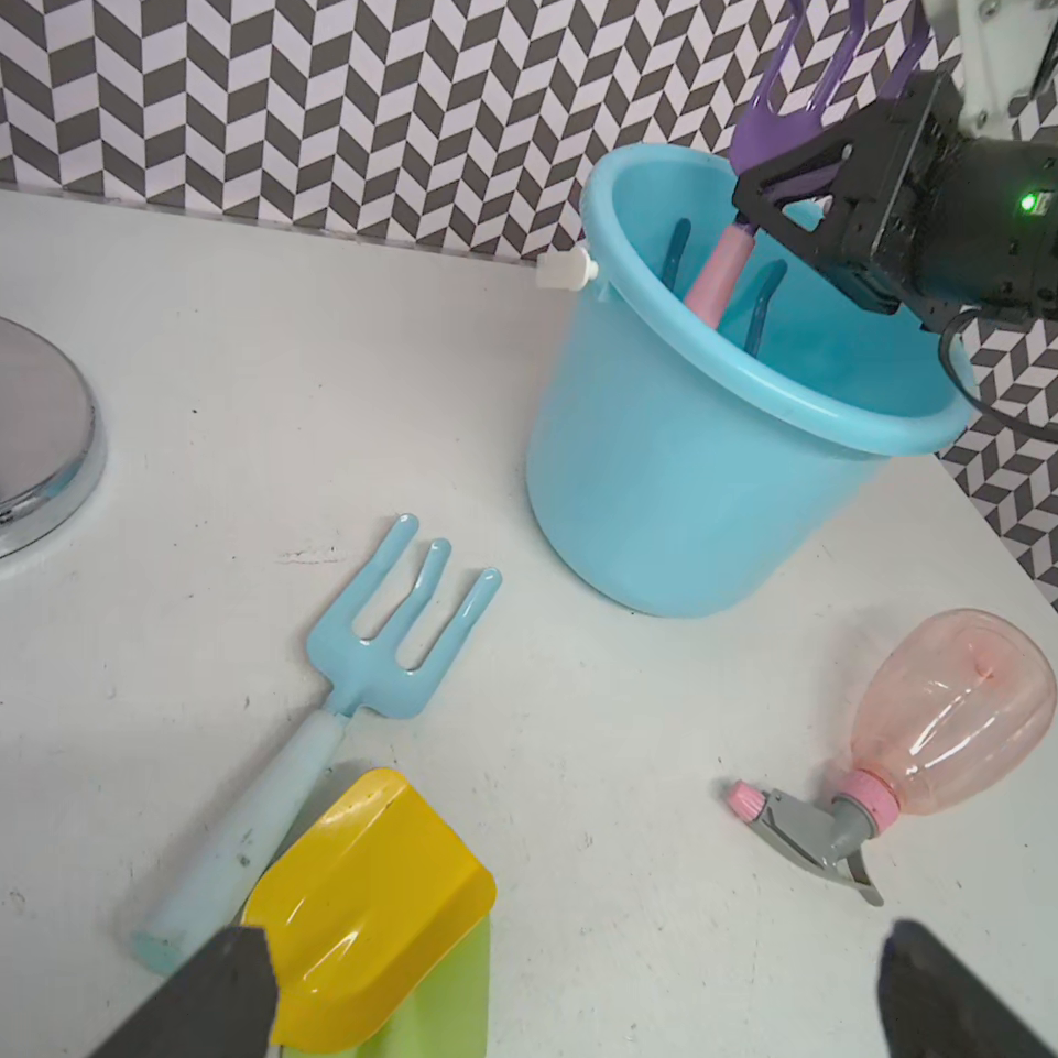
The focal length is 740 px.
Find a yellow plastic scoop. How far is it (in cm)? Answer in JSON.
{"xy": [379, 890], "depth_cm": 29.1}
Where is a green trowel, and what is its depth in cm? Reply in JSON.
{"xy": [431, 1045], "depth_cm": 27.2}
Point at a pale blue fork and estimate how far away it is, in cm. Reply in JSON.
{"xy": [386, 687], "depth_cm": 35.0}
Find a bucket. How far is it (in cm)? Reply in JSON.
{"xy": [702, 449], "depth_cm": 34.3}
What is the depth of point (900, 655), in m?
0.451
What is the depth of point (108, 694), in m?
0.310
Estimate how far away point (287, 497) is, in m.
0.406
